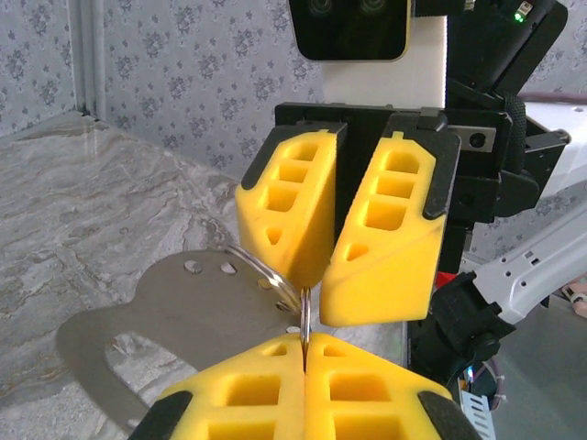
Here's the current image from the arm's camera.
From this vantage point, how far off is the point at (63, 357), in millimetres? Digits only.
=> 371
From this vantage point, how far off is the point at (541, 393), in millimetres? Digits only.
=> 526
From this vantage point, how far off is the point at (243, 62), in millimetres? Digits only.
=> 670
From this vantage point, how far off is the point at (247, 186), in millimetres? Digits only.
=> 116
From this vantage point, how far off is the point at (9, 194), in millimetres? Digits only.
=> 511
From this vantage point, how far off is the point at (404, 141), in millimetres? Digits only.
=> 119
